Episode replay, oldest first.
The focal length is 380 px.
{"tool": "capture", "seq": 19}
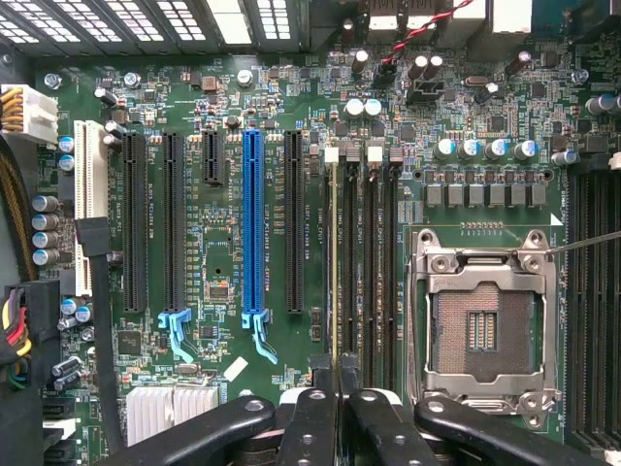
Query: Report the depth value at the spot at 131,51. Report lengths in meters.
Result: Around 0.19 metres
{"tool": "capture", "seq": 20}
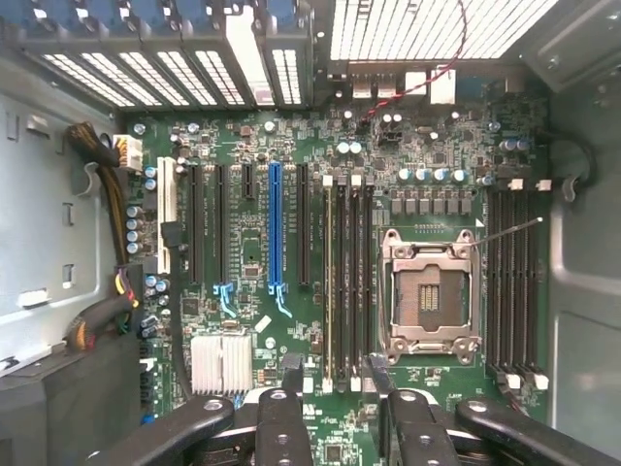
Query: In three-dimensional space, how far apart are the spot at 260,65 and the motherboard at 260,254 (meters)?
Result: Around 0.14 metres
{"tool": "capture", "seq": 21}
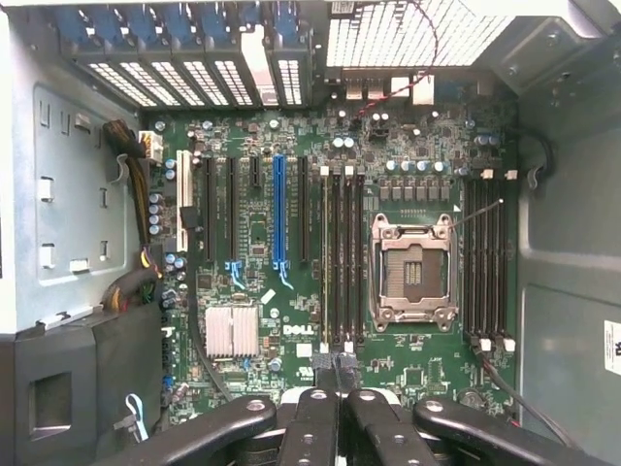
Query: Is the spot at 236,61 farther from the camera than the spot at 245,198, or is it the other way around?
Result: The spot at 245,198
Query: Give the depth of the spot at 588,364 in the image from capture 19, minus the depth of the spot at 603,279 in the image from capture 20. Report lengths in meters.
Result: -0.05 metres
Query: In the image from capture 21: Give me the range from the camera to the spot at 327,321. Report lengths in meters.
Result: Around 0.33 metres
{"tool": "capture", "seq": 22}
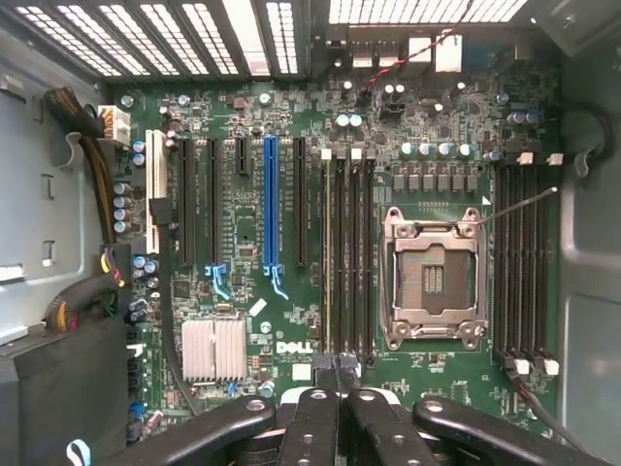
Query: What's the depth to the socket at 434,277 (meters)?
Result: Around 0.27 metres
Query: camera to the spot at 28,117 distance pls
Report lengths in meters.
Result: Around 0.20 metres
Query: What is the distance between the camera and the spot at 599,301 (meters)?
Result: Around 0.24 metres
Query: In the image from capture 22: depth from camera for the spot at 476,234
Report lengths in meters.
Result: Around 0.27 metres
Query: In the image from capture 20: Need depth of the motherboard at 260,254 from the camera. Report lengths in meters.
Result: Around 0.29 metres
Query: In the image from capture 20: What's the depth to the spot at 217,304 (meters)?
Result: Around 0.29 metres
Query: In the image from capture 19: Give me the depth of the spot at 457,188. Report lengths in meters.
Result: Around 0.19 metres
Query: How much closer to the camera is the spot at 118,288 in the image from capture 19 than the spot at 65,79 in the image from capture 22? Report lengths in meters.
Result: 0.04 metres
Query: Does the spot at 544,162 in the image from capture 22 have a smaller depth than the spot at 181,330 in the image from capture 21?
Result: Yep
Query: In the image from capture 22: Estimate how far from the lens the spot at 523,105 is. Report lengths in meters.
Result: Around 0.27 metres
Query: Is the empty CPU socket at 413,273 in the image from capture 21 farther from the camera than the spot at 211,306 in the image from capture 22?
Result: Yep
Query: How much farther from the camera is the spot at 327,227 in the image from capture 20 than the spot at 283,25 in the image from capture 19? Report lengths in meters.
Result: 0.12 metres
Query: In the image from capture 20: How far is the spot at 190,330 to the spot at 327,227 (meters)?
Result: Around 0.13 metres
